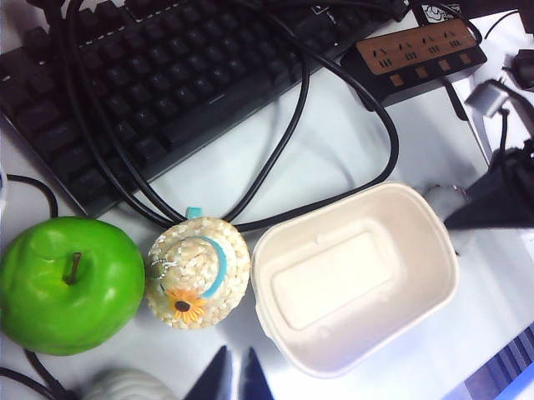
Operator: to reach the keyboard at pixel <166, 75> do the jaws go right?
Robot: nope
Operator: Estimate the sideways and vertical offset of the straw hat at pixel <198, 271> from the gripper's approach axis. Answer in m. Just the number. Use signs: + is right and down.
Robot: [-0.039, 0.071]
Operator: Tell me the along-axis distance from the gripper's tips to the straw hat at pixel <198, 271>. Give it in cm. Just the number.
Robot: 11.7
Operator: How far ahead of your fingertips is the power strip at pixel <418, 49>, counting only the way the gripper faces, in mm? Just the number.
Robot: 410
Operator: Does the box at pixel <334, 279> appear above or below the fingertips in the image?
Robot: above
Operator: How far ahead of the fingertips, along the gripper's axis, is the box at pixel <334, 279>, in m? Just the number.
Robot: 0.196
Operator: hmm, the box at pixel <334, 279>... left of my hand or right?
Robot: right
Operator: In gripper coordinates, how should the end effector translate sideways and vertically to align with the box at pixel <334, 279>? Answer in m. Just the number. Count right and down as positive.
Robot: [0.061, 0.145]
